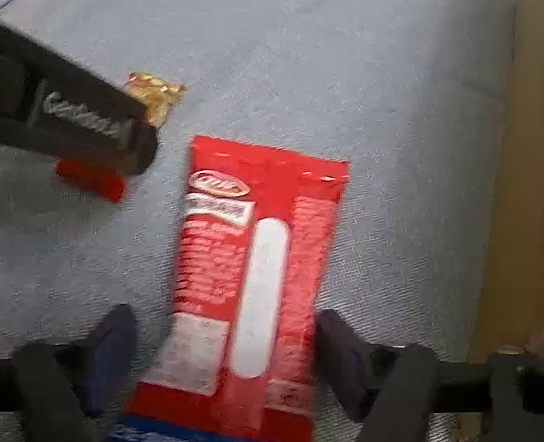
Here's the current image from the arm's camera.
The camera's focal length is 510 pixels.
Which is closer: the spot at pixel (287, 366), the spot at pixel (59, 269)?
the spot at pixel (287, 366)

depth from camera for the spot at pixel (295, 345)
Give it in centimeters.
15.3cm

What distance is the spot at pixel (0, 225) from the camera at? Give it in centimeters.
18.6cm

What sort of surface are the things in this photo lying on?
A plain grey surface

For this image, is the camera closer to the long red snack packet at (256, 282) or not, when compared with the spot at pixel (170, 401)? True or false?
false

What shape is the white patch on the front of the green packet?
The packet is red, not green, and the white patch on it is a long rounded strip.

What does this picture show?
A red packet with a long white strip lies on a grey surface near black gripper parts, with a smaller red and gold item partly hidden at the upper left.

